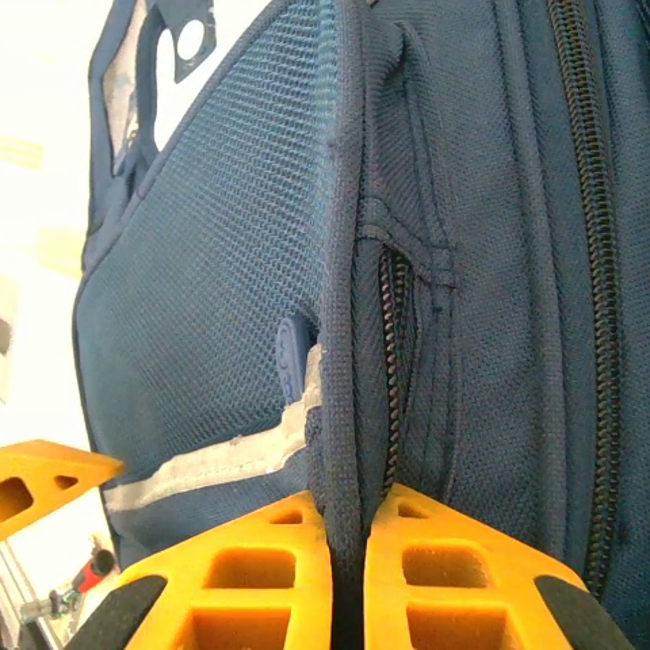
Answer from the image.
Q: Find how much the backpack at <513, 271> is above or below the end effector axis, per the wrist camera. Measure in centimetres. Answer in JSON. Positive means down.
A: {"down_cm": -3.5}
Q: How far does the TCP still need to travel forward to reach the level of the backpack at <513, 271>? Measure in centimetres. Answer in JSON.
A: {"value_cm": 3.5}
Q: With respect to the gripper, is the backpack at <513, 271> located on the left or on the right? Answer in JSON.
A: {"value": "right"}
